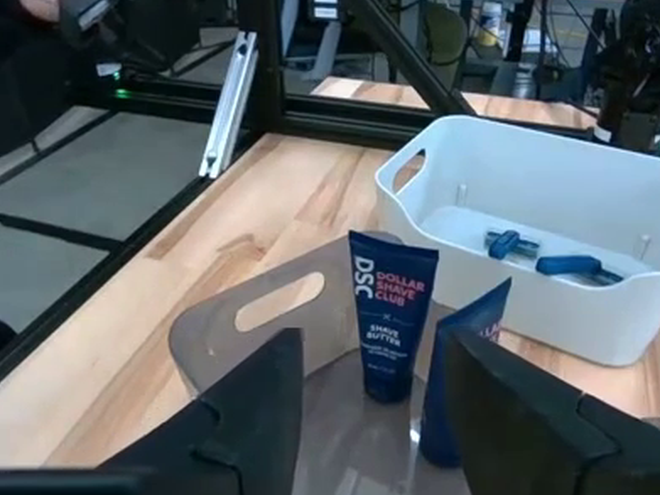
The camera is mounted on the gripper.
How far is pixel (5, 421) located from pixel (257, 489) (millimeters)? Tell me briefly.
The estimated distance from pixel (257, 489) to pixel (5, 421) is 303 millimetres.
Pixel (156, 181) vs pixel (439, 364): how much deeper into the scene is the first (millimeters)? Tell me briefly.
Behind pixel (439, 364), at a greater camera distance, sits pixel (156, 181), by 2013 millimetres.
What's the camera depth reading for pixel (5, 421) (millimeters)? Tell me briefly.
From the viewpoint of this photo, pixel (5, 421) is 305 millimetres away.
